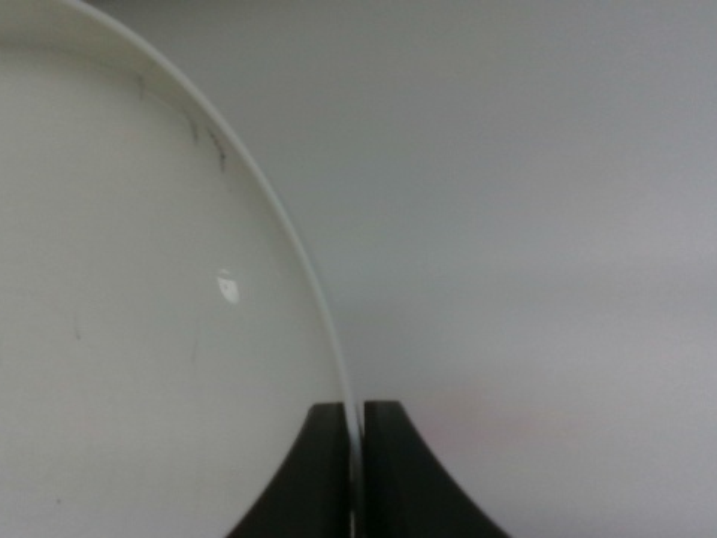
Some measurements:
1. which one is more distant the spot at [660, 268] or the spot at [105, 260]
the spot at [660, 268]
2. Please tell me the depth of the spot at [84, 142] as seen from the camera.
14.4 centimeters
3. Checking: how far is the spot at [559, 235] from my camera right now?
31.8 centimeters
4. Find the real distance, not the image one, between the spot at [69, 314] and the spot at [483, 226].
22.8 centimeters
5. Find the depth of the spot at [69, 314].
14.6 centimeters
